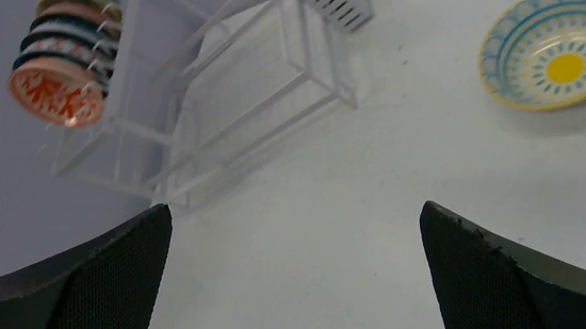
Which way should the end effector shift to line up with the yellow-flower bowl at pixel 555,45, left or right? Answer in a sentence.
Pretty sure it's right.
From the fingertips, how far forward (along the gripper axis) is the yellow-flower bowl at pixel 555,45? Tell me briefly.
24.2 cm more.
